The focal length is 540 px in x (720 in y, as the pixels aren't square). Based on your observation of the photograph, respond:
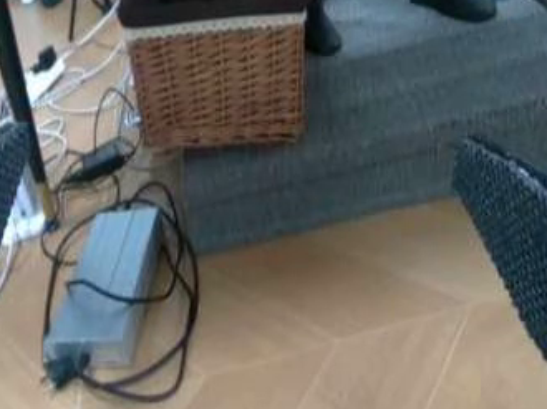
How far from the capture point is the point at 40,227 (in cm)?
115.2

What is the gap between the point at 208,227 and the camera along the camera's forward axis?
1.010 metres

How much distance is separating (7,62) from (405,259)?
0.751 metres

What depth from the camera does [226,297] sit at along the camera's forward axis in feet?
3.121

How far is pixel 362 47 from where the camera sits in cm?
122.1

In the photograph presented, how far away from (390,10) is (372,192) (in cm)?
46.8

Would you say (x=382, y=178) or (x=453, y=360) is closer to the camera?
(x=453, y=360)

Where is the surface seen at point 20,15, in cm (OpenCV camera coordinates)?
(-113.1, -63.2, 225.7)

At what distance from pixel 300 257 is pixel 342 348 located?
0.579 ft

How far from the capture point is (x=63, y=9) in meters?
2.212

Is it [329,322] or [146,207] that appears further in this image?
[146,207]

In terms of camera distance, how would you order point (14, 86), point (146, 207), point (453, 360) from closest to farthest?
1. point (453, 360)
2. point (14, 86)
3. point (146, 207)

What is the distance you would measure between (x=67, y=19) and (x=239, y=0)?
1.498 meters

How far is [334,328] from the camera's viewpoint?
877mm

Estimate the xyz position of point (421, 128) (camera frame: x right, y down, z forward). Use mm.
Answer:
(257, -103, 987)

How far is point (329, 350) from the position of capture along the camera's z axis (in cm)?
85.3

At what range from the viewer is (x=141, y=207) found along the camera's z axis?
1147mm

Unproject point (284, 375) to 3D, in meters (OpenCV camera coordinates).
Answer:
(0.013, 0.188, 0.832)

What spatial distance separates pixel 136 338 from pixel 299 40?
0.469 meters

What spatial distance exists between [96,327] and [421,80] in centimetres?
70.2

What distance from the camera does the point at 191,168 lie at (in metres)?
1.021

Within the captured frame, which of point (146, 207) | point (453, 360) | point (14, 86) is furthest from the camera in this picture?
point (146, 207)
